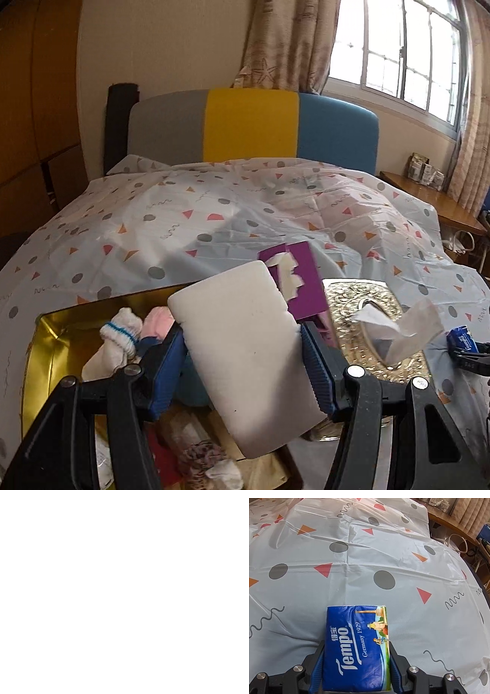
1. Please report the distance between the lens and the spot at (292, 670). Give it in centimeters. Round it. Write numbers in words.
Six centimetres
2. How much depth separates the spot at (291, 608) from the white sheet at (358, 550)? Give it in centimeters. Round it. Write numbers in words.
Eight centimetres
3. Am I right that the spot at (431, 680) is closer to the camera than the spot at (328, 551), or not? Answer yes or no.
Yes
